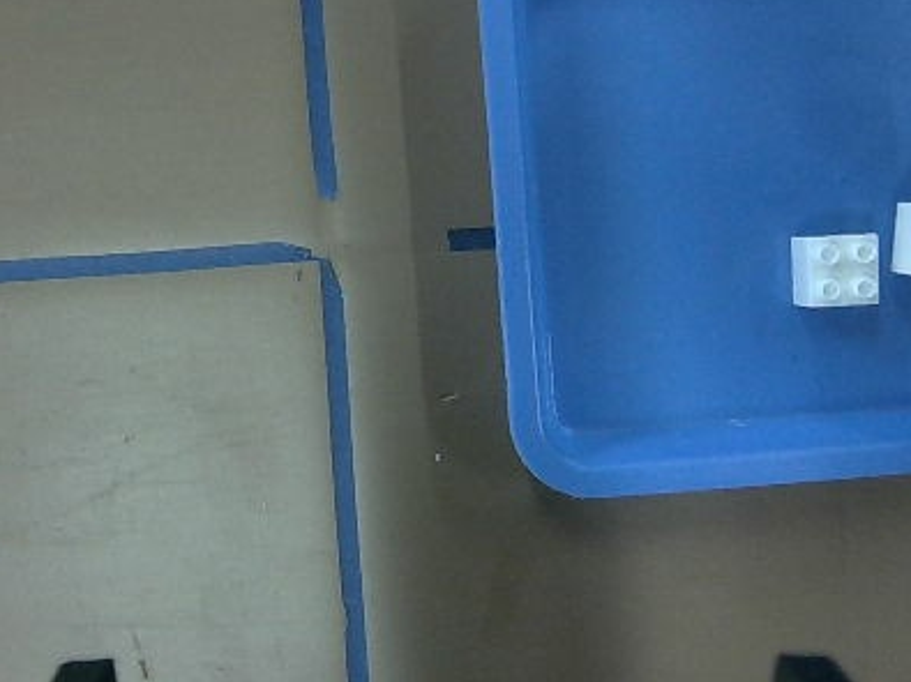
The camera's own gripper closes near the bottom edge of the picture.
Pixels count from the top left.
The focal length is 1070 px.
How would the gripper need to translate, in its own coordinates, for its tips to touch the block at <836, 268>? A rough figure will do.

right: 0.20m / up: 0.03m / forward: 0.32m

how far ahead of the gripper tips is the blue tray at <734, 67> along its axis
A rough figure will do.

0.35m

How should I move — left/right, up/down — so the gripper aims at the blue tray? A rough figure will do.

right: 0.16m / up: 0.12m

